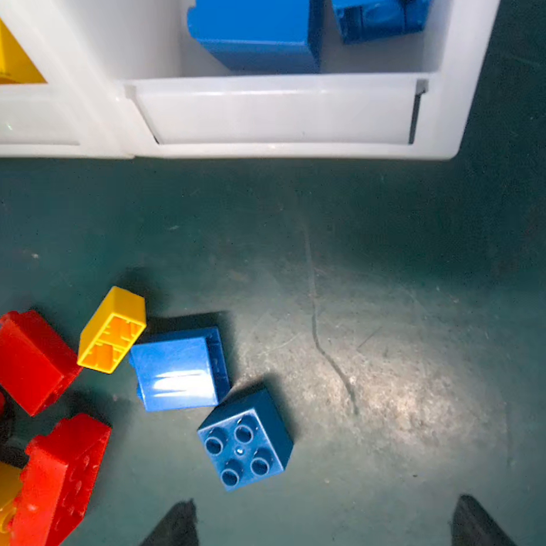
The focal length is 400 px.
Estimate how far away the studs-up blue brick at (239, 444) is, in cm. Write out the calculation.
True size ≈ 3.7 cm
Opposite edges: (210, 458), (283, 424)
Size in the image = √((283 - 210)² + (458 - 424)²) = 81 px
Depth = focal length · true size / size in the image = 400 · 3.7 / 81 = 18.3 cm
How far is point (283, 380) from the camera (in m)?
0.194
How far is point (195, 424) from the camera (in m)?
0.206
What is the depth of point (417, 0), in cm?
13.0
